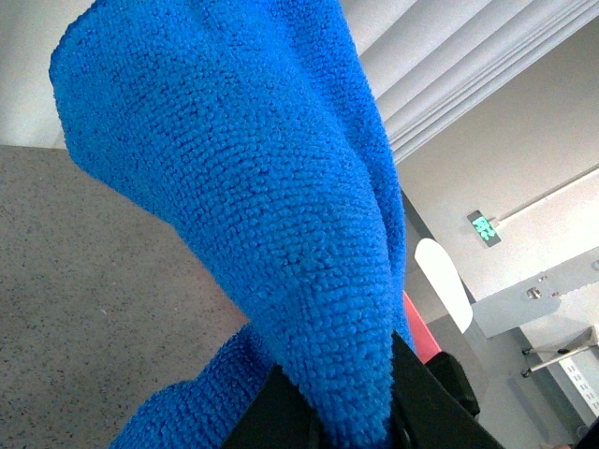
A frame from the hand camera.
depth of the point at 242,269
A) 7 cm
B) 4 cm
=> A) 7 cm
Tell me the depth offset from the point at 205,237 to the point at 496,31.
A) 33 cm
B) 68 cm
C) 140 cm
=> B) 68 cm
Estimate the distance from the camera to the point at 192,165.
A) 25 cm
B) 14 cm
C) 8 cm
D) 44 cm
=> C) 8 cm
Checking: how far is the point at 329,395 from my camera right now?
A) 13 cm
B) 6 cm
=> B) 6 cm
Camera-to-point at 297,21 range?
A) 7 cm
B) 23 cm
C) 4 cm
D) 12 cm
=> D) 12 cm
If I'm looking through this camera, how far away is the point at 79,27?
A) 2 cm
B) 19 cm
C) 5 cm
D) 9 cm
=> D) 9 cm
